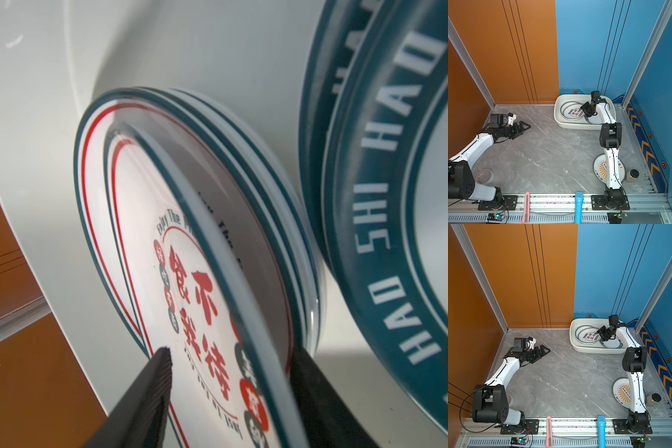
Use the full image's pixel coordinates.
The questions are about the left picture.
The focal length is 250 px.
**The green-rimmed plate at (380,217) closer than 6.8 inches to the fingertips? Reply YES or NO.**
YES.

